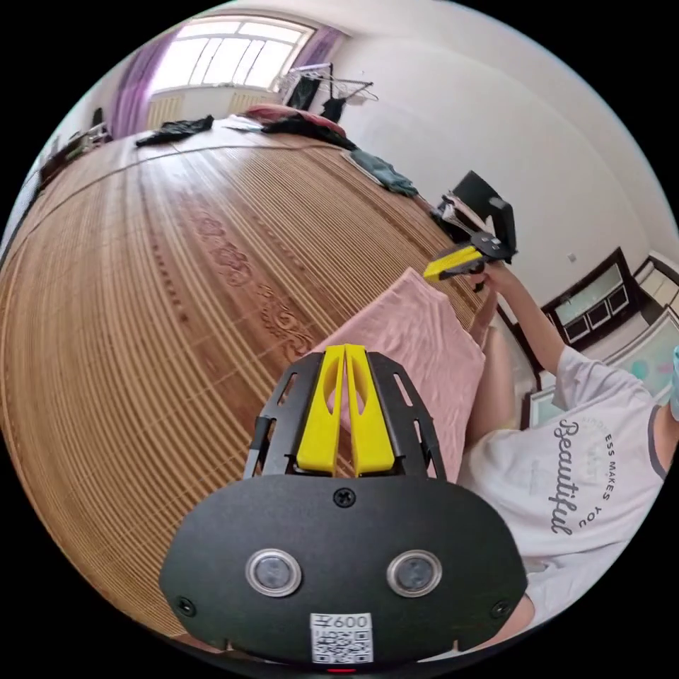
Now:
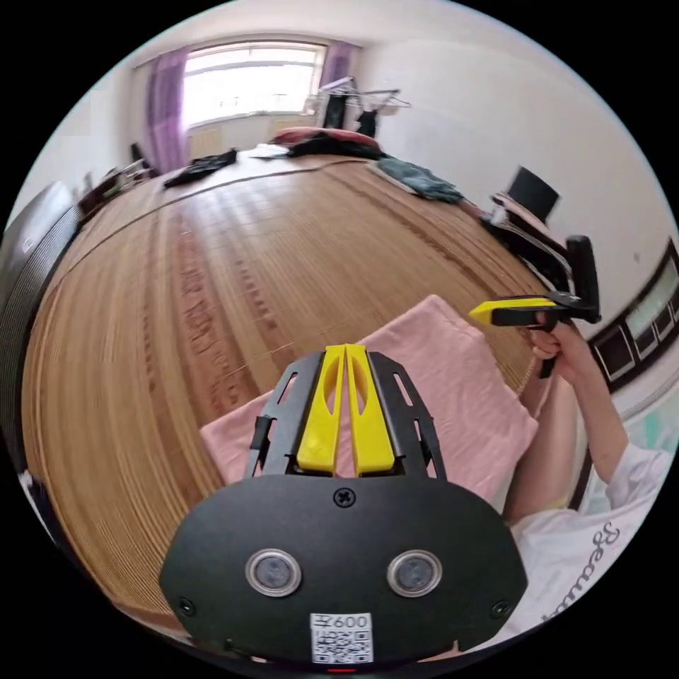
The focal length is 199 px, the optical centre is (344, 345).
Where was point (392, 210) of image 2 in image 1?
[365, 196]
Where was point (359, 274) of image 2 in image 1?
[351, 245]
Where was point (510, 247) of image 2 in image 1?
[453, 237]
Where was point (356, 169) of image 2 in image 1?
[331, 155]
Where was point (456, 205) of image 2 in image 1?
[412, 199]
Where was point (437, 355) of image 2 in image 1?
[411, 305]
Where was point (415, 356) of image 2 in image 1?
[398, 305]
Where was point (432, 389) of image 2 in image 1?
[411, 326]
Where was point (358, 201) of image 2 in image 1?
[337, 184]
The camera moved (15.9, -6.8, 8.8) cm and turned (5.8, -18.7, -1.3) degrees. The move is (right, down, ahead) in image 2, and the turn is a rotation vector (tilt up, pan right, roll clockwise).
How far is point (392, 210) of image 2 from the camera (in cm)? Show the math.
Same point in image 1: (365, 196)
Lens distortion: too large to triangulate
Depth by eye ≈ 60.2 cm
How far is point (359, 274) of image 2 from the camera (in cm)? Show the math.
Same point in image 1: (351, 245)
Lens distortion: too large to triangulate
Depth by eye ≈ 41.6 cm
